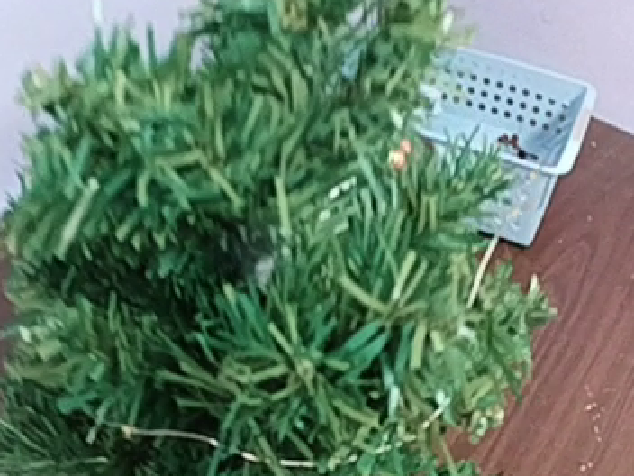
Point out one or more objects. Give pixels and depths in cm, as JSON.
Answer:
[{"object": "tree", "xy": [265, 282], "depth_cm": 13.3}]

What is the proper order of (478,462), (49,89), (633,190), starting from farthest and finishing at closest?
(633,190) → (478,462) → (49,89)

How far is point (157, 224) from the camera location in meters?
0.127

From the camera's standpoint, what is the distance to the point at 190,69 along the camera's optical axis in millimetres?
132

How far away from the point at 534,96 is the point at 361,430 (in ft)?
1.842

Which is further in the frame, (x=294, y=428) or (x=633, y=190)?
(x=633, y=190)

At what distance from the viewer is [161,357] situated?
0.138 metres

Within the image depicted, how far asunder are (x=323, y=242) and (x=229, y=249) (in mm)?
21

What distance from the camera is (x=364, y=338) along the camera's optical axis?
127 mm

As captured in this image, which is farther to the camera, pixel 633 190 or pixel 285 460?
pixel 633 190

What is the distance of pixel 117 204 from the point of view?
12.3 centimetres

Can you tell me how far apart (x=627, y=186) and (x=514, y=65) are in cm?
17.4

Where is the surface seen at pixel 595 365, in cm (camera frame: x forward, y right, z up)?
(39.8, 20.1, -8.8)

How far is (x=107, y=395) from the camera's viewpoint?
0.455 ft

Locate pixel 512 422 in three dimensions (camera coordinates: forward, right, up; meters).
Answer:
(0.362, 0.126, -0.117)

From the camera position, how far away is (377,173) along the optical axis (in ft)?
0.463

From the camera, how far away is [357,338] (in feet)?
0.415

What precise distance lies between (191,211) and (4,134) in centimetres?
49.1
